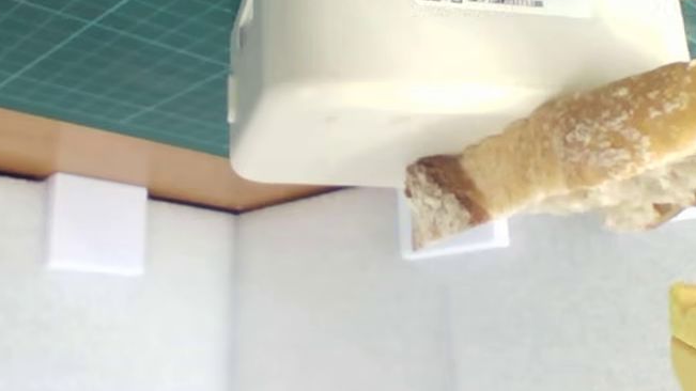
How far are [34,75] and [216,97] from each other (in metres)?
0.092

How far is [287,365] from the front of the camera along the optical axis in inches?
24.61

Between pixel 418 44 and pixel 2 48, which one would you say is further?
pixel 2 48

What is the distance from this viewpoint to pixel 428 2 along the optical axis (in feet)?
0.830

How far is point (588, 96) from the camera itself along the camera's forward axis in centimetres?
24.6

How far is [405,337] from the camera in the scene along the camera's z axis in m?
0.552

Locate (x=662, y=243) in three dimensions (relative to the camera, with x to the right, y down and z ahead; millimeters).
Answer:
(161, 24, 441)

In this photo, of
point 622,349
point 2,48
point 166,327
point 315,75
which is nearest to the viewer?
point 315,75

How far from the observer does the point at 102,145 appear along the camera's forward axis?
50.3 cm

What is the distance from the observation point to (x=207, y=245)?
67.1 cm

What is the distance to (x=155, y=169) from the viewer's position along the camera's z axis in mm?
560

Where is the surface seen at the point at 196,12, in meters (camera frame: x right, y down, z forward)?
(-0.061, -0.075, 0.317)

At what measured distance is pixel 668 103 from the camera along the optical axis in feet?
0.742

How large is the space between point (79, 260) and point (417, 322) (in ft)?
0.798

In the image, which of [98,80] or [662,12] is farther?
[98,80]

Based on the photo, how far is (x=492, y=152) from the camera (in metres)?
0.279

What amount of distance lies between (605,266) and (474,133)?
214 mm

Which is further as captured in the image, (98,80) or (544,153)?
(98,80)

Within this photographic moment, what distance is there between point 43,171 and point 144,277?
11.9 cm

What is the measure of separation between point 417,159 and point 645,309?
196mm

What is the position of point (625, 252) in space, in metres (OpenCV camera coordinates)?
(0.147, 0.030, 0.453)

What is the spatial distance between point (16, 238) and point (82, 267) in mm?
52

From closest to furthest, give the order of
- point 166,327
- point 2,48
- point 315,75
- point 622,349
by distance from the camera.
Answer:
point 315,75 → point 2,48 → point 622,349 → point 166,327
